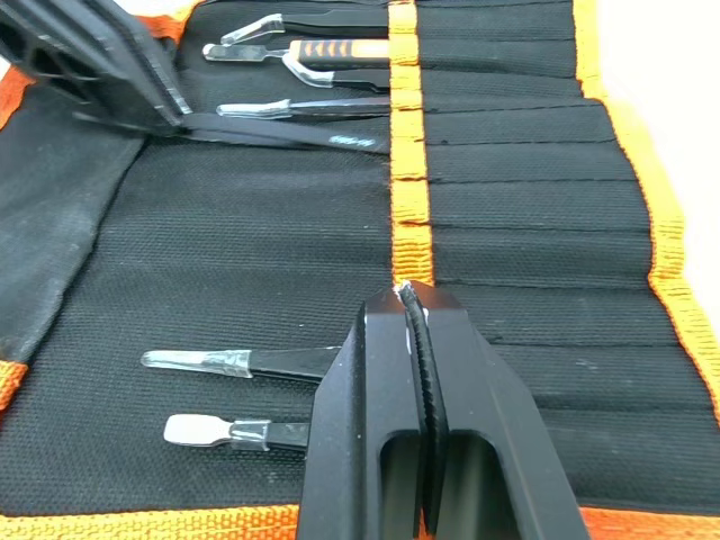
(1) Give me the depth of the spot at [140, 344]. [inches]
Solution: The spot at [140, 344] sits about 4.1 in away.
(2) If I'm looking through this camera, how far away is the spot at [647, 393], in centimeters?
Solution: 9.4 cm.
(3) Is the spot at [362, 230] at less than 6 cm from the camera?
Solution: no
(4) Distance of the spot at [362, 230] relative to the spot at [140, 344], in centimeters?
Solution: The distance is about 6.3 cm.
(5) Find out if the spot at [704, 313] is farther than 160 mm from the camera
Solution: no
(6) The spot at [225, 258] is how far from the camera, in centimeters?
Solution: Depth: 11.7 cm.
